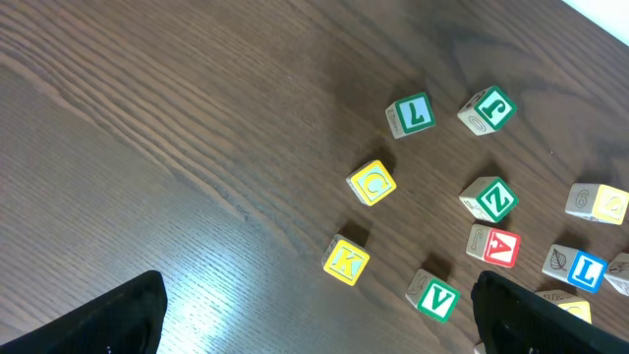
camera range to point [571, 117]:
31.7 cm.
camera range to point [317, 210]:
30.0 cm.
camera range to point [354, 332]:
30.0 cm.
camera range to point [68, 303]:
28.5 cm.
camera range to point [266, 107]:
30.0 cm.
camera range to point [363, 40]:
30.7 cm.
